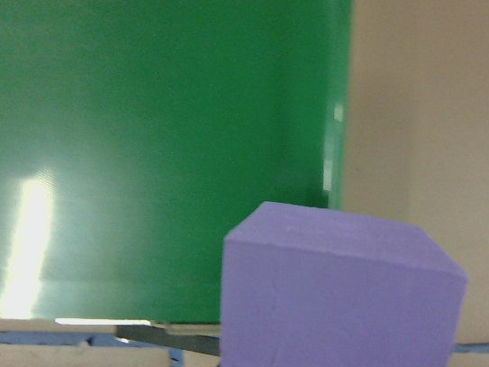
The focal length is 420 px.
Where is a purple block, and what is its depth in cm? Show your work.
Location: (343, 302)
Edges: (221, 308), (458, 313)
Size in pixels = sqrt((458 - 221)^2 + (313 - 308)^2) = 237 px
Real size ≈ 6.0 cm
Distance = focal length * real size / size in pixels = 420 * 6.0 / 237 = 10.6 cm
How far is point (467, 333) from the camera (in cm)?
27.1
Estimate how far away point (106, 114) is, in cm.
18.2
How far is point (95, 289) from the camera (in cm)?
19.4
